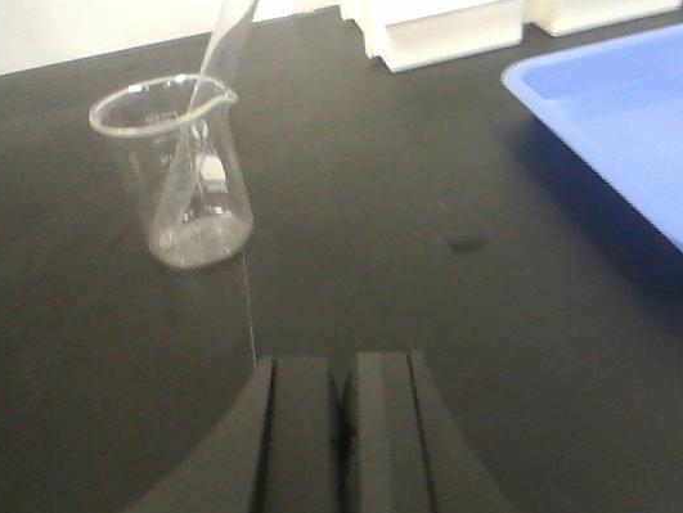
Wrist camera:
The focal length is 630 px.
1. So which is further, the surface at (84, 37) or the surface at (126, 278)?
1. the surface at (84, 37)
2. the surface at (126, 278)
1
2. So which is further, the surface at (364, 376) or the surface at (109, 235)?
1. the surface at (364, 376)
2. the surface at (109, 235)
2
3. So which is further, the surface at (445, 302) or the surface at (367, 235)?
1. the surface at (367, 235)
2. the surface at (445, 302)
1
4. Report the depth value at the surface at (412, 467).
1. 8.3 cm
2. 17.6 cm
1
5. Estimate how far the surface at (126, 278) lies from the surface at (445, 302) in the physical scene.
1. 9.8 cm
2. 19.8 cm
2
